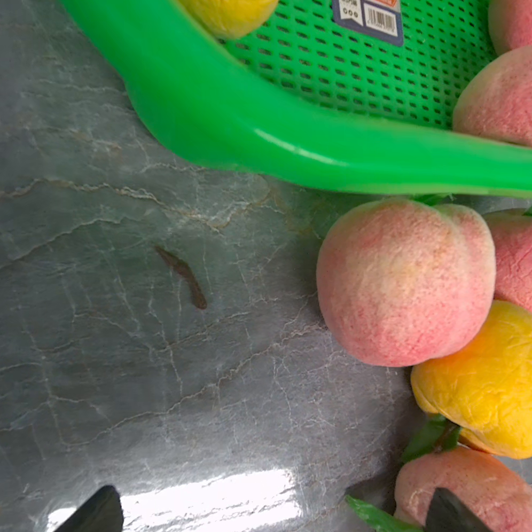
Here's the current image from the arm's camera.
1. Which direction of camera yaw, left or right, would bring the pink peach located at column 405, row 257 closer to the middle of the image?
right
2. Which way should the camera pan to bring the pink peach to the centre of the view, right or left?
right
